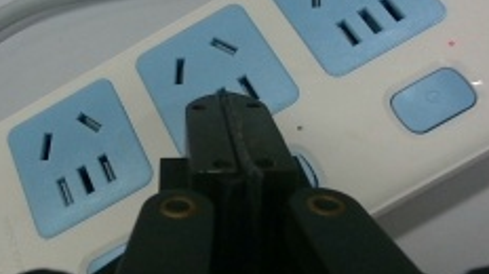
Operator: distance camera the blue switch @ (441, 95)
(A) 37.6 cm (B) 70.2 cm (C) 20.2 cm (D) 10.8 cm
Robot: (D)
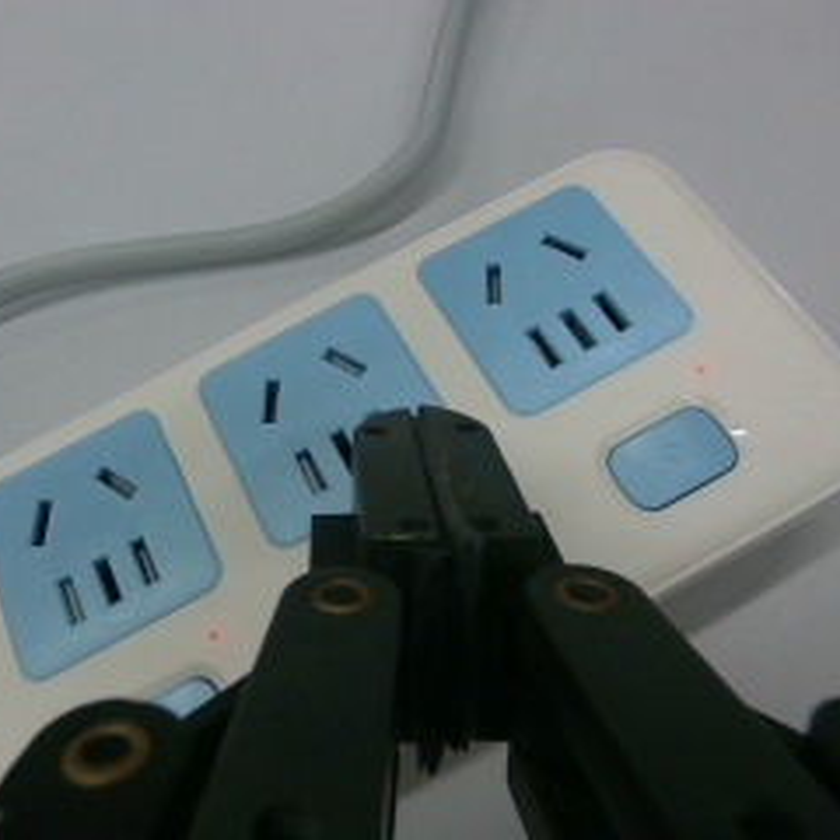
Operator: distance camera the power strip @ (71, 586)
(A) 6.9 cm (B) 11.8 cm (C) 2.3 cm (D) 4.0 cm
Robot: (B)
